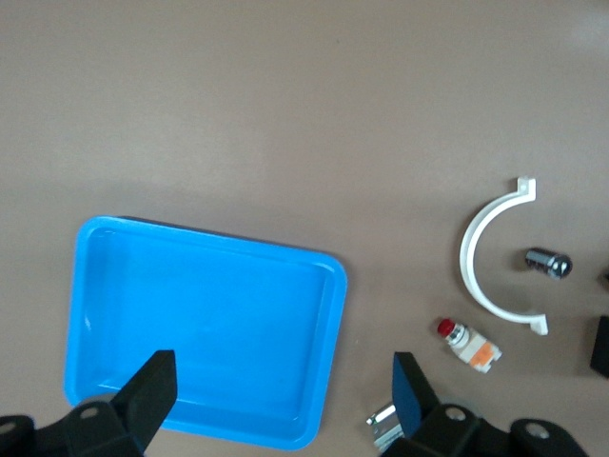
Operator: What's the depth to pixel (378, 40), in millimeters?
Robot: Approx. 436mm.
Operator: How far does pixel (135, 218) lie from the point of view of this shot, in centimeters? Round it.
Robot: Approx. 47cm.
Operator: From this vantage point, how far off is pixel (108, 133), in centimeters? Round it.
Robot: Approx. 45cm.
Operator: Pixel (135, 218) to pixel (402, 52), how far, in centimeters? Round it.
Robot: Approx. 39cm.
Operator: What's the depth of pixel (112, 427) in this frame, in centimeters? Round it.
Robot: Approx. 10cm.
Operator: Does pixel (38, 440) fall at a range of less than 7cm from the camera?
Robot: Nope.
